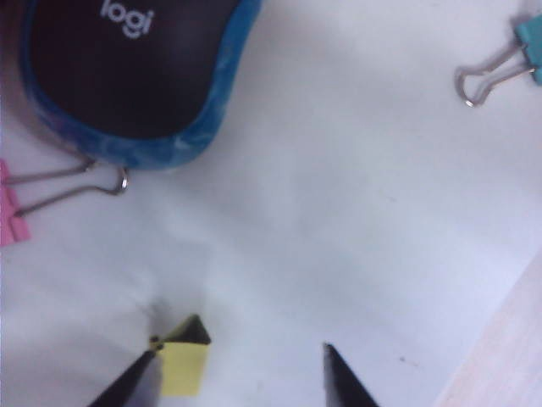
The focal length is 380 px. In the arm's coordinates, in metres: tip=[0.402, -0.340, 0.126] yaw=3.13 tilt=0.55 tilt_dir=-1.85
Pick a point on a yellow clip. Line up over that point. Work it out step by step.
Yellow clip: at (183, 360)
Spot straight below the gripper: (232, 316)
Error right in the image ≈ -0.015 m
Error up in the image ≈ -0.006 m
Image right, in the arm's axes = (cos(yaw), sin(yaw)) = (cos(3.13), sin(3.13)) = (-1.000, 0.012)
Image up, in the arm's axes = (-sin(yaw), cos(yaw)) = (-0.012, -1.000)
Move = error right × image right + error up × image up = -0.015 × (-1.000, 0.012) + (-0.006) × (-0.012, -1.000) = (0.015, 0.006) m
Target = tip + move = (0.402, -0.340) + (0.015, 0.006) = (0.417, -0.334) m
Distance to move = √(0.015² + 0.006²) = 0.016 m
Already lined up (within 0.02 m)? 0.016 < 0.02, so yes
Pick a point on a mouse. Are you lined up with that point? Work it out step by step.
Mouse: at (127, 76)
Spot straight below the gripper: (232, 316)
Error right in the image ≈ -0.029 m
Error up in the image ≈ 0.068 m
Image right, in the arm's axes = (cos(yaw), sin(yaw)) = (cos(3.13), sin(3.13)) = (-1.000, 0.012)
Image up, in the arm's axes = (-sin(yaw), cos(yaw)) = (-0.012, -1.000)
Move = error right × image right + error up × image up = -0.029 × (-1.000, 0.012) + 0.068 × (-0.012, -1.000) = (0.028, -0.068) m
Target = tip + move = (0.402, -0.340) + (0.028, -0.068) = (0.430, -0.408) m
Distance to move = √(0.028² + (-0.068)²) = 0.074 m
Lined up (within 0.02 m)? 0.074 ≥ 0.02, so no
